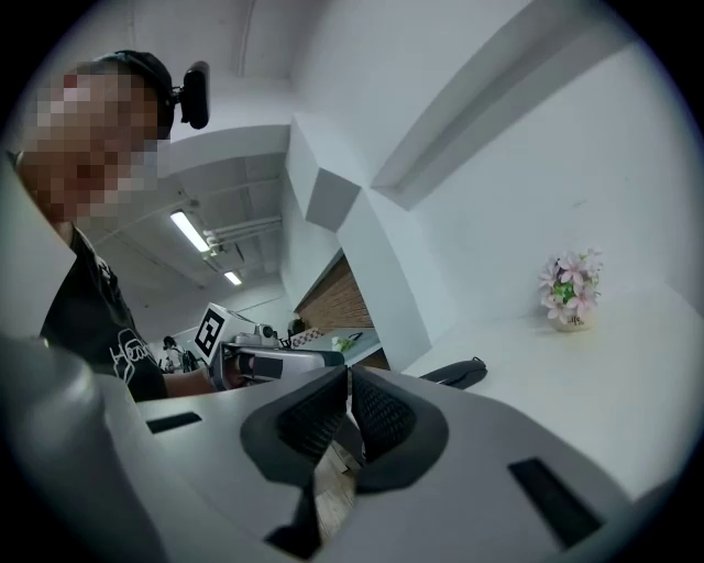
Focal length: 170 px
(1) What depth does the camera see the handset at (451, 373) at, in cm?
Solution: 31.0 cm
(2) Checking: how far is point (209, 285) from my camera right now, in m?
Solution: 4.239 m
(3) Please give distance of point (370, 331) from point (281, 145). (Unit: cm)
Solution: 148.2 cm
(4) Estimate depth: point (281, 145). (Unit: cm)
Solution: 85.9 cm
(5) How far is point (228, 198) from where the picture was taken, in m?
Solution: 2.036 m
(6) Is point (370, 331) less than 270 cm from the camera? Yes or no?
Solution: yes
